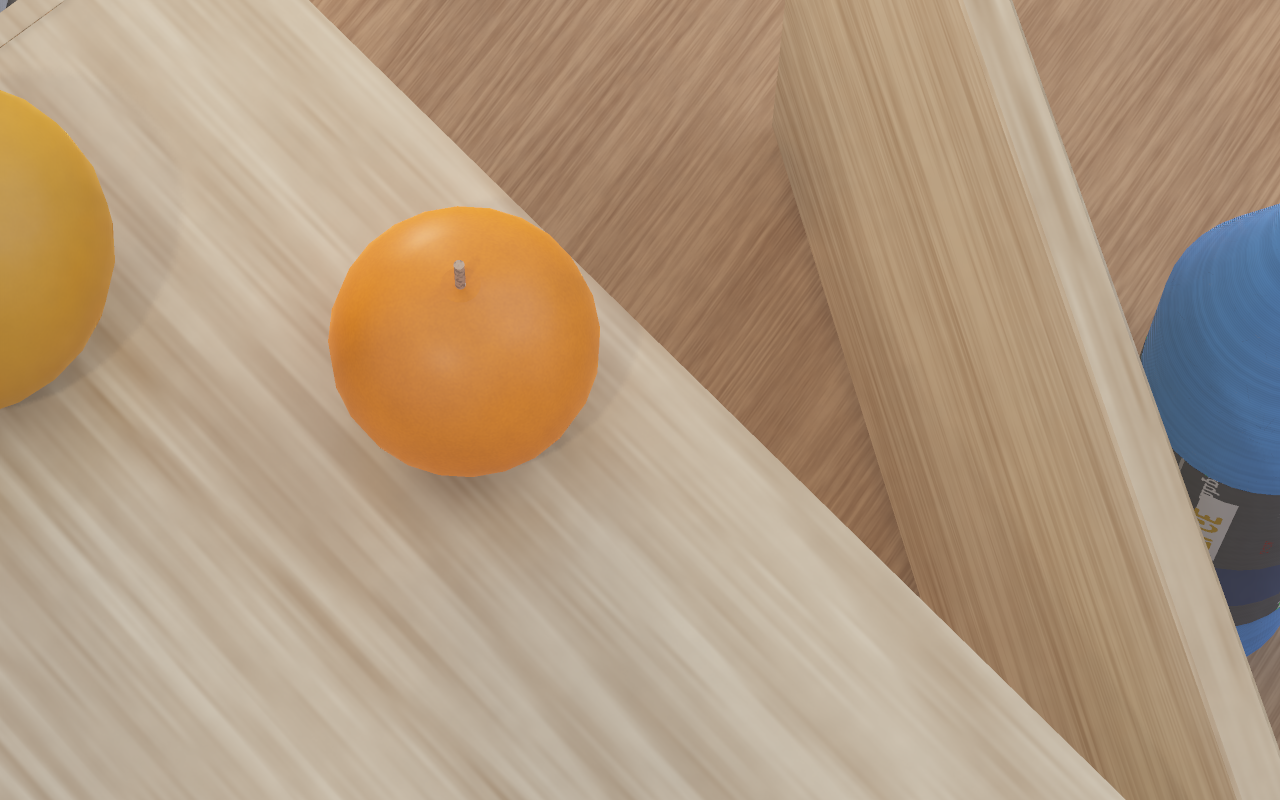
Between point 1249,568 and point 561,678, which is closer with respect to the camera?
point 561,678

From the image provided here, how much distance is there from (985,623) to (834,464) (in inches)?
5.22

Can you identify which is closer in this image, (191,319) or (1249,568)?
(191,319)

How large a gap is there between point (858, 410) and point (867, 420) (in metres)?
0.011

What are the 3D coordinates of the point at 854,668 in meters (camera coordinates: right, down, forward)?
(0.052, 0.065, 0.786)

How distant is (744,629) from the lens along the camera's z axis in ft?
2.590

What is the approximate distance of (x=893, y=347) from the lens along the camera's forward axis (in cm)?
105.4

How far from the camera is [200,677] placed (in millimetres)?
782

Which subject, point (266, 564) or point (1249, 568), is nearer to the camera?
point (266, 564)

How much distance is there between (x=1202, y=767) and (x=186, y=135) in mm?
305

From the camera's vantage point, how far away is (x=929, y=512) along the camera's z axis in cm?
105.6

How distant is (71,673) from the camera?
0.782 meters

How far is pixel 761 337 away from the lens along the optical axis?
114.7 cm

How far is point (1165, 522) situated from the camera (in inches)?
31.62

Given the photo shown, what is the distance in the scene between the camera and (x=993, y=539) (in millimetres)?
972

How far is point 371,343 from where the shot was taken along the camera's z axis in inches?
30.03

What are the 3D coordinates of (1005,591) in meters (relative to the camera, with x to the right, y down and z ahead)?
(0.109, 0.057, 0.971)

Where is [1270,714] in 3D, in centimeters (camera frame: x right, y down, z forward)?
(21.1, 10.5, 109.1)

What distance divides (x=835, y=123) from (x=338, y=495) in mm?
318

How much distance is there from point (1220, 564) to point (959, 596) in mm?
84
